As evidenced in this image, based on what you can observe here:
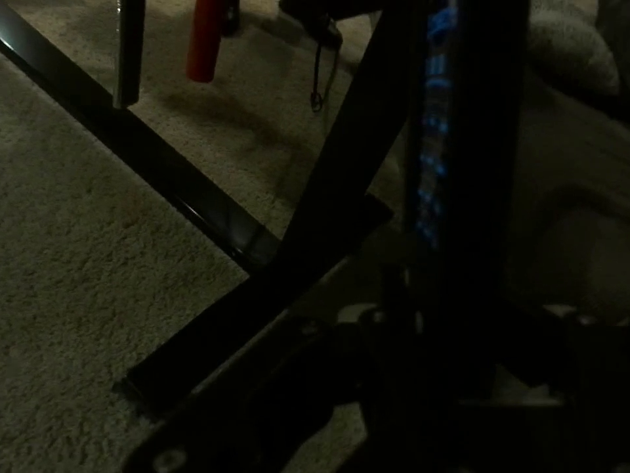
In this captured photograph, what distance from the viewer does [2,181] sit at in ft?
2.85

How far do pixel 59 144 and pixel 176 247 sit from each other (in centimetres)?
32.0

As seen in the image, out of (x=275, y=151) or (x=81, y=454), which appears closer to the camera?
(x=81, y=454)

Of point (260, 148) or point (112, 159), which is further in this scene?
point (260, 148)

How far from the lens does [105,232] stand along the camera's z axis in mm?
868

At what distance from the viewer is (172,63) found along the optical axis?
1296 mm

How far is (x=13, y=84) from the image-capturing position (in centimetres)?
102.2

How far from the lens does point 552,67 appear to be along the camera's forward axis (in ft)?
3.33

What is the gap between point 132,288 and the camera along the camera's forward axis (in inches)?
32.10

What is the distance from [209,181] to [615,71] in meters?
0.93

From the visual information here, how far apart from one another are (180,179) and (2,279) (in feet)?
1.07

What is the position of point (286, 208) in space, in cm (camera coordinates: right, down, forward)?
(-6.3, -6.2, 108.5)

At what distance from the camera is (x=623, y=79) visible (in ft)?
3.46

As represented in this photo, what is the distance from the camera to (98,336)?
2.453 feet

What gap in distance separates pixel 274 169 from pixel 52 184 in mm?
461

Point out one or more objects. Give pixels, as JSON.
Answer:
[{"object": "remote", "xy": [468, 144]}]

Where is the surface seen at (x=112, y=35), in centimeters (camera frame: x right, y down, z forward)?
(-52.0, -51.7, 128.2)

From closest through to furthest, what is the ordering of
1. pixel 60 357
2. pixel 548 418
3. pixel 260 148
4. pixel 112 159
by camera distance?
pixel 548 418 < pixel 60 357 < pixel 112 159 < pixel 260 148
